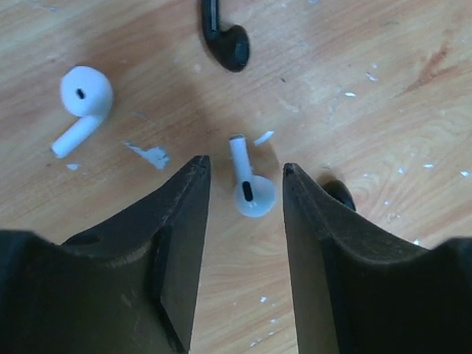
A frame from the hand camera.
Turned a quarter turn clockwise, would the white earbud at pixel [85, 89] sit above the black earbud at pixel [228, 46] in the picture? Format: JSON Answer: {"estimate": "yes"}
If the camera had to face away from the white earbud at pixel [85, 89], which way would it rotate, right or left? Format: JSON Answer: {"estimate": "right"}
